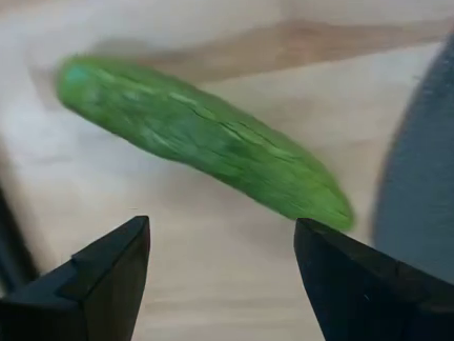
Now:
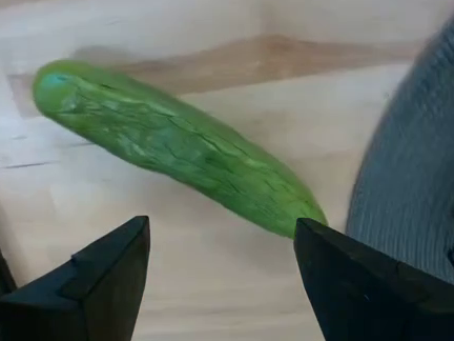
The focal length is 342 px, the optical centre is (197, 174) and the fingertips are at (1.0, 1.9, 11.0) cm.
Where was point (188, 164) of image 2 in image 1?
[211, 154]
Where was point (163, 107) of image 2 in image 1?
[184, 97]
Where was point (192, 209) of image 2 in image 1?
[214, 199]
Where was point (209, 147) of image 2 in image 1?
[232, 136]
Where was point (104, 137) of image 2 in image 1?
[126, 128]
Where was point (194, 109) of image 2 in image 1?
[216, 98]
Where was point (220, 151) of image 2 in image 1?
[243, 139]
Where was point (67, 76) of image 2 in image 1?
[90, 69]
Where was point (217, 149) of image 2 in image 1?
[240, 138]
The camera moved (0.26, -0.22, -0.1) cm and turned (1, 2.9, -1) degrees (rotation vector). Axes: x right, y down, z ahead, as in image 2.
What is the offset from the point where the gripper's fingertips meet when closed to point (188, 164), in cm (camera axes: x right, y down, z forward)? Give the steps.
Match in image 1: (211, 154)
Lens distortion: small
Without the rotation = (211, 154) rotated by (-1, -2.9, 1) degrees = (194, 160)
Shift in x = 194 − 188 = 6 px, too small to triangulate
Depth by eye ≈ 15.9 cm
Right of the camera = (x − centre x) × depth ÷ focal length = (188 − 197) × 15.9 ÷ 342 = -0.4 cm
Down from the camera = (y − centre y) × depth ÷ focal length = (164 − 174) × 15.9 ÷ 342 = -0.5 cm
From the fingertips = (right, down, depth) − fingertips = (-0.4, -0.5, 15.9) − (1.0, 1.9, 11.0) = (-1.4, -2.4, 4.9) cm
Between the fingers? no
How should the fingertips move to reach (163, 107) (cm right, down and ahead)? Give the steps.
Match in image 1: (184, 97)
Lens distortion: small
Without the rotation = (184, 97) rotated by (-1, -2.9, 1) degrees = (168, 103)
Shift in x = 168 − 163 = 5 px, too small to triangulate
Depth by eye ≈ 15.1 cm
Right of the camera = (x − centre x) × depth ÷ focal length = (163 − 197) × 15.1 ÷ 342 = -1.5 cm
Down from the camera = (y − centre y) × depth ÷ focal length = (107 − 174) × 15.1 ÷ 342 = -3.0 cm
From the fingertips = (right, down, depth) − fingertips = (-1.5, -3.0, 15.1) − (1.0, 1.9, 11.0) = (-2.5, -4.9, 4.1) cm
Between the fingers? no
